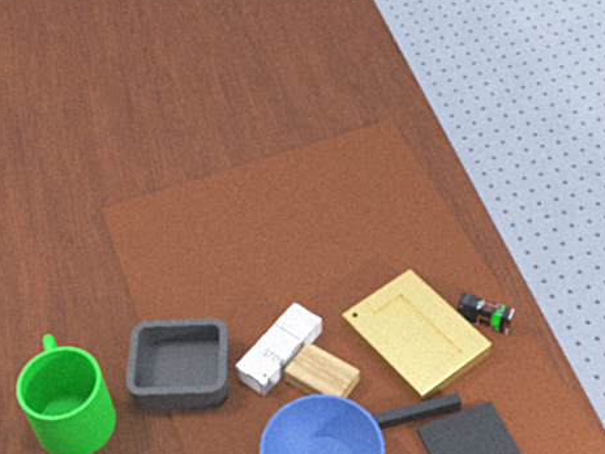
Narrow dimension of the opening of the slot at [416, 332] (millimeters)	38
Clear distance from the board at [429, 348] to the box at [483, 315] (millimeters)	5
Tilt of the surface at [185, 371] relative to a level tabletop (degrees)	0
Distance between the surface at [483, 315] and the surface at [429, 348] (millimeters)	67
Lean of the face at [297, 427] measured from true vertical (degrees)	41
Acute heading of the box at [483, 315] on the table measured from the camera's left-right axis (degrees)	26
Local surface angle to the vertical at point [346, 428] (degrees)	42
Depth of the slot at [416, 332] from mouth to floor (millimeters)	3
